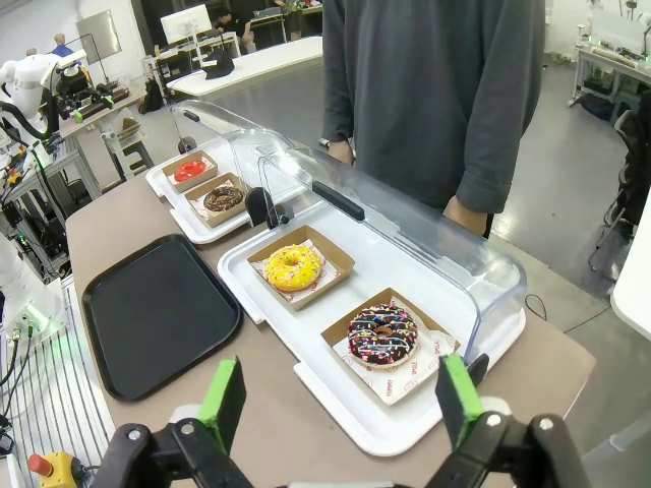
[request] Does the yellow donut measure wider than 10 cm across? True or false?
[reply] False
